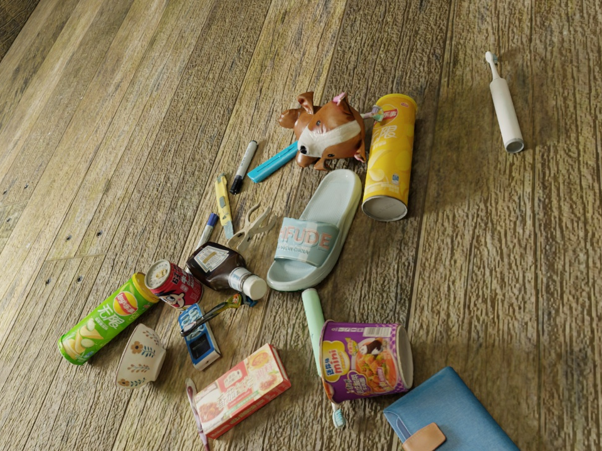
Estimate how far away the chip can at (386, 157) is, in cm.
93.2
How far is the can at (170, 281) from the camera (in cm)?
105.1
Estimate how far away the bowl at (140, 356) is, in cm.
99.9
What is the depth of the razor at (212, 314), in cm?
98.1
